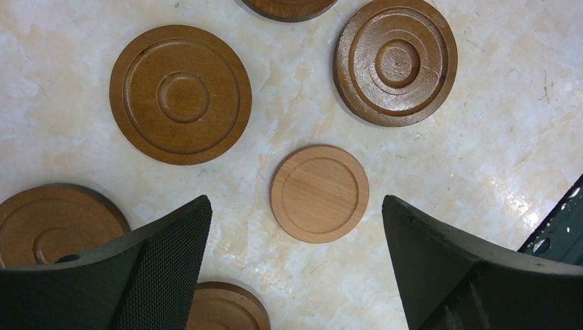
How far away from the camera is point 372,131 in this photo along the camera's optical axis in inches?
10.59

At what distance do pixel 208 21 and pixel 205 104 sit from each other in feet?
0.220

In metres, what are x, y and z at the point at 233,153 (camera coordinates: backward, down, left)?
(-0.256, -0.010, 0.054)

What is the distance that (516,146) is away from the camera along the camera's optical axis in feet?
0.949

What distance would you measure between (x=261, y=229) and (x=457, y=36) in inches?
9.79

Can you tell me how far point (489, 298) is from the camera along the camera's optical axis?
0.068 metres

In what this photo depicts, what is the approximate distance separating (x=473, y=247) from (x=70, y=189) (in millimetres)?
273

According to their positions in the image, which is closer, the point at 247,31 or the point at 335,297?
the point at 247,31

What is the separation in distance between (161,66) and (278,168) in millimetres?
124

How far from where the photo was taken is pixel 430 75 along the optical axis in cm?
26.0

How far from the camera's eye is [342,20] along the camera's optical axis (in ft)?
0.826

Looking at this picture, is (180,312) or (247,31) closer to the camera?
(180,312)

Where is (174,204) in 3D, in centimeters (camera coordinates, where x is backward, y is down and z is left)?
(-25.6, 3.4, 10.5)

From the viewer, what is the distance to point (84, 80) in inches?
9.17

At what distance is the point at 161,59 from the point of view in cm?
23.0

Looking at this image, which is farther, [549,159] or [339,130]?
[549,159]

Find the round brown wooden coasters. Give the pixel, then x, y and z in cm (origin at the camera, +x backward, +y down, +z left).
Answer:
(180, 94), at (-23.8, -5.7, 9.3)

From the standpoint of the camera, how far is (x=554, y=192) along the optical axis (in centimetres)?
30.2
